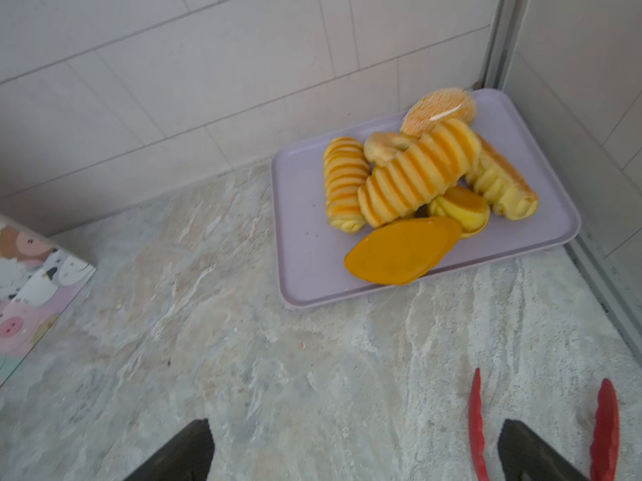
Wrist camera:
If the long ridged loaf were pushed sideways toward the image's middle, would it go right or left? left
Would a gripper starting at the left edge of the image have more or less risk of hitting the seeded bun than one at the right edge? less
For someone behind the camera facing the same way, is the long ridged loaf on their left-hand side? no
